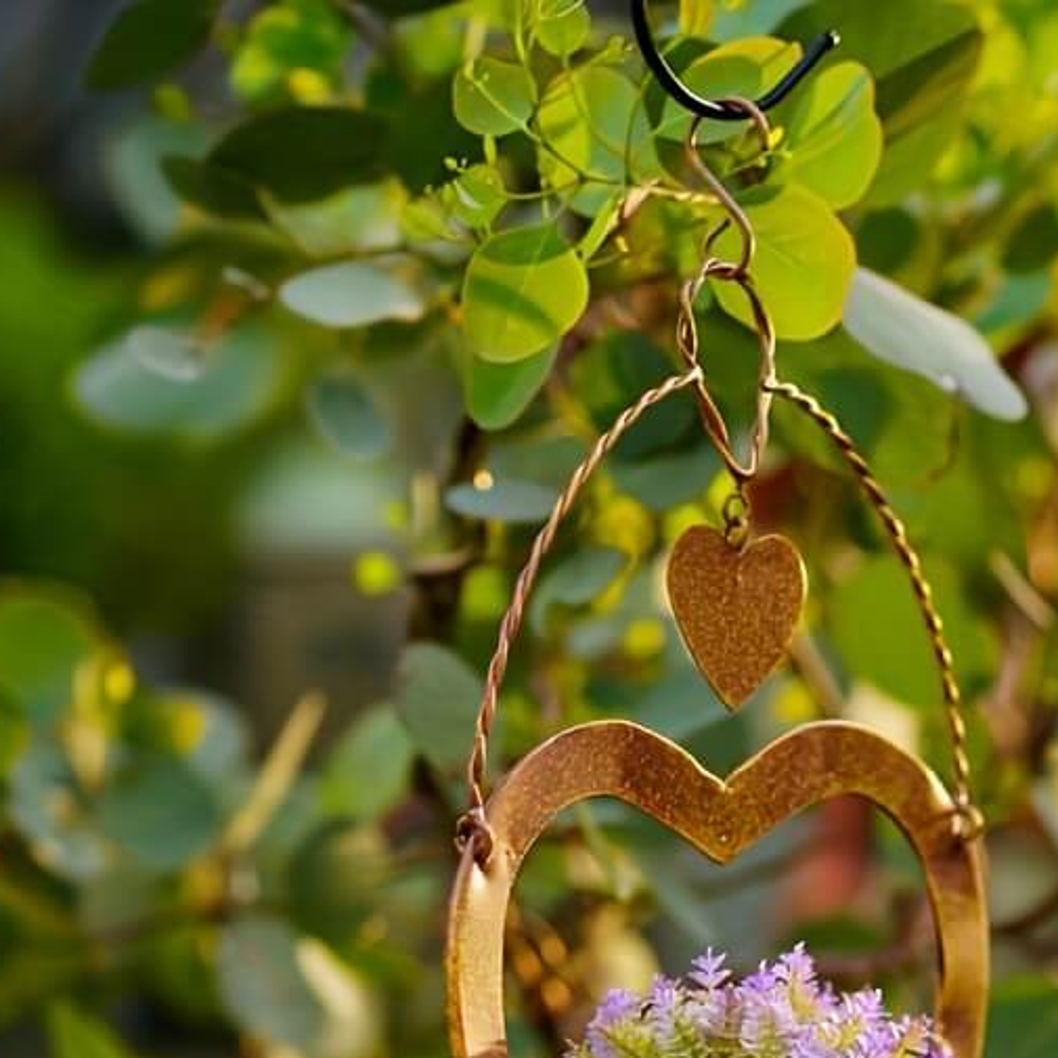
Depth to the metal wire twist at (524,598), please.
The metal wire twist at (524,598) is at a depth of 0.949 metres.
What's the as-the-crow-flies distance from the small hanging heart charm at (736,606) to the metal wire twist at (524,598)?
Straight-line distance, the small hanging heart charm at (736,606) to the metal wire twist at (524,598): 0.070 metres.
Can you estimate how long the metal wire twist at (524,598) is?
The estimated length of the metal wire twist at (524,598) is 0.144 metres.
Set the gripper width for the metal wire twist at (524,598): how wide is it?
The width across the metal wire twist at (524,598) works out to 0.004 metres.
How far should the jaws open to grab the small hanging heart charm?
Side to side, the width of the small hanging heart charm is about 0.038 metres.
